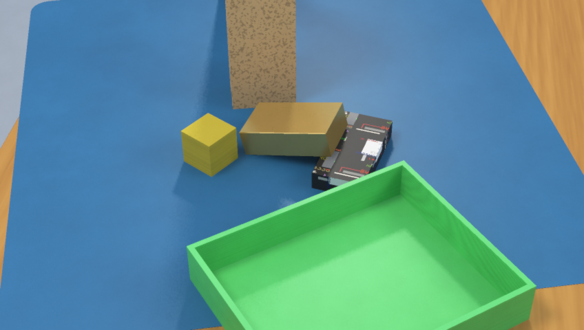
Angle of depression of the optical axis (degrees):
40°
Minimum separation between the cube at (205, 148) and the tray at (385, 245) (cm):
9.1 centimetres
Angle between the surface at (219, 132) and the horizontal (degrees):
0°
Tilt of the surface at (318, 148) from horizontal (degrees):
90°
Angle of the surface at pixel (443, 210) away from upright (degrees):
1°
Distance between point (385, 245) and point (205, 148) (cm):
15.9 centimetres
